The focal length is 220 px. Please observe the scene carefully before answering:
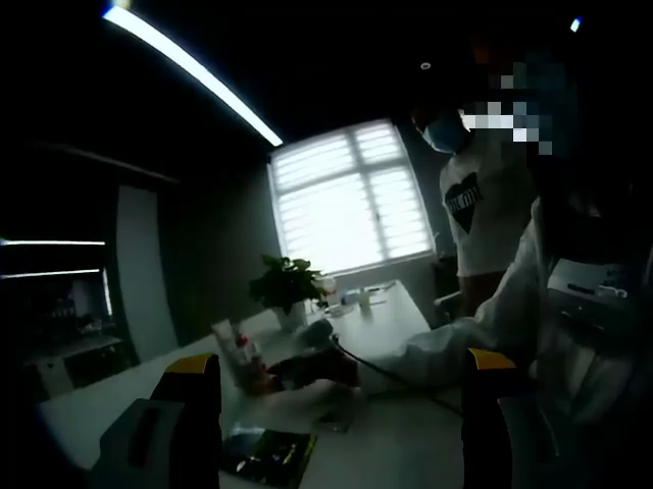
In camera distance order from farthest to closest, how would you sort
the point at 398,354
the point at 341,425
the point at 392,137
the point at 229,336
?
the point at 392,137 > the point at 229,336 > the point at 398,354 > the point at 341,425

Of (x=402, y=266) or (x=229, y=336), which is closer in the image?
(x=229, y=336)

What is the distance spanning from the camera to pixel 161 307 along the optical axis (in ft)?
6.754

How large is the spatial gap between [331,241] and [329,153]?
1134 mm

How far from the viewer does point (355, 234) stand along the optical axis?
249.7 cm

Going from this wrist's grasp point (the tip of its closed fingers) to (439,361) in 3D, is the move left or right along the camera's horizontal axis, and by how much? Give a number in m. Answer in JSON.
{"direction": "right", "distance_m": 0.173}

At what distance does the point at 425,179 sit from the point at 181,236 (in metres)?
3.588

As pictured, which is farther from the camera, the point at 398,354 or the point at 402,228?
the point at 402,228

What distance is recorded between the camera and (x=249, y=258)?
2.579 metres

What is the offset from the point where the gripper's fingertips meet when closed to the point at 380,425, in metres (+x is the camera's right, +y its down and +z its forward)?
(0.069, 0.205, 0.128)

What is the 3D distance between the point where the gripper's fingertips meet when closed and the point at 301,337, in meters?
0.263

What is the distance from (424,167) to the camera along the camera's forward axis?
2.277m

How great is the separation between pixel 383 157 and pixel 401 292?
5.986ft

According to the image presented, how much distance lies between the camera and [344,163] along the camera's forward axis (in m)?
2.489

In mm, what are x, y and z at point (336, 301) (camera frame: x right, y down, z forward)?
(0, 234, 1151)

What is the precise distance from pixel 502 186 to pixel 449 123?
25.7 cm

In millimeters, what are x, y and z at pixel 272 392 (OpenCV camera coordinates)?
(-145, 310, 412)

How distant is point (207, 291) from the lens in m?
2.710

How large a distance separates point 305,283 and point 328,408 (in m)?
0.701

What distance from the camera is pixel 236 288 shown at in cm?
262.1

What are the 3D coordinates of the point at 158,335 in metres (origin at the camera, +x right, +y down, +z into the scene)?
(-2.172, 0.957, 1.858)

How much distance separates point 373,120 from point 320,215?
1.444m

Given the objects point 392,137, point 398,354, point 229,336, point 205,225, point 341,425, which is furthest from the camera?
point 205,225

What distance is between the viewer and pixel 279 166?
2645mm

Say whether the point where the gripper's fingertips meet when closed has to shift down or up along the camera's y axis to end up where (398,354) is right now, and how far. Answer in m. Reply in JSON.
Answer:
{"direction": "down", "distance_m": 0.117}

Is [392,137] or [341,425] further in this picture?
[392,137]

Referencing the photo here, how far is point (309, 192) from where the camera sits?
2.579 meters
